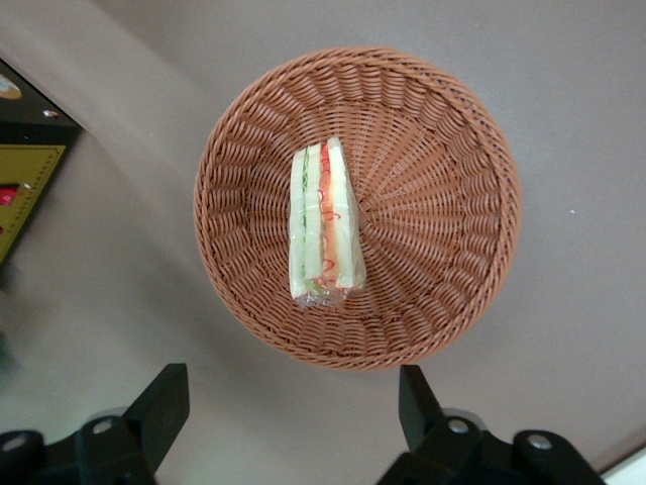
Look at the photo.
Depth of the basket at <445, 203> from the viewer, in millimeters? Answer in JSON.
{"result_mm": 375}
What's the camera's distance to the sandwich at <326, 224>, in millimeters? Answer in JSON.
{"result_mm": 318}
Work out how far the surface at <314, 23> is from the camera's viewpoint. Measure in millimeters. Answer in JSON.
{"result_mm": 367}
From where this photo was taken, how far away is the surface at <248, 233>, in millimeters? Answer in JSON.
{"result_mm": 421}
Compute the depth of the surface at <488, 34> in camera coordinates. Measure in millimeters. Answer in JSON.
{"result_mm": 348}
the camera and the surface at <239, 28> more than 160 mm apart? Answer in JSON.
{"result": true}
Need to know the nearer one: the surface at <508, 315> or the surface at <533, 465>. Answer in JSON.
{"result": "surface at <533, 465>"}
